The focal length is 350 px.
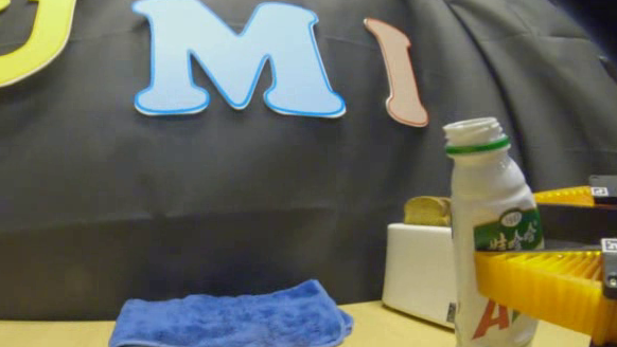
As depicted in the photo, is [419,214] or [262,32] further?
[262,32]

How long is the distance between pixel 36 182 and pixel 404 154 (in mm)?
727

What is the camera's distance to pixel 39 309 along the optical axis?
0.387 meters

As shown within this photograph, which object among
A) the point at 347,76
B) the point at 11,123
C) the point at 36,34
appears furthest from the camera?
the point at 347,76

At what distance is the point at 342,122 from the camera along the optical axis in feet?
2.239

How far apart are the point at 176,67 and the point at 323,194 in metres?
0.381

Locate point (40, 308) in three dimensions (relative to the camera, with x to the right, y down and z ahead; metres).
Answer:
(-0.445, 0.249, 0.388)

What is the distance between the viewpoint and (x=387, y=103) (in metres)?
0.734

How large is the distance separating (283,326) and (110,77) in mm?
565

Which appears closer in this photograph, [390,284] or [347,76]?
[390,284]

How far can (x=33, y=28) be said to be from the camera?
464mm

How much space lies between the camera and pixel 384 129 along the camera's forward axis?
72.4 cm

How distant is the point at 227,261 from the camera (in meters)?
0.554

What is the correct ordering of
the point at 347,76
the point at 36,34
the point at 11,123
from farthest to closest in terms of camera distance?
1. the point at 347,76
2. the point at 36,34
3. the point at 11,123

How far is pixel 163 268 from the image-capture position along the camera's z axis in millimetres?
502

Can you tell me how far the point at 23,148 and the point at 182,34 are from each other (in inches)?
15.54

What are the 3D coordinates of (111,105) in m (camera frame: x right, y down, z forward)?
(-0.324, -0.156, 0.513)

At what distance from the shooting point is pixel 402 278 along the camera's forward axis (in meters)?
0.567

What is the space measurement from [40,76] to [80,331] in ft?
1.780

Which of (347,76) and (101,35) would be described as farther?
(347,76)

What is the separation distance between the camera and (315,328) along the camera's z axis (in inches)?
17.32

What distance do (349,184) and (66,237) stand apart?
0.533 m

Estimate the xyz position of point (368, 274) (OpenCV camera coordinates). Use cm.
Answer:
(13.5, 22.3, 67.0)
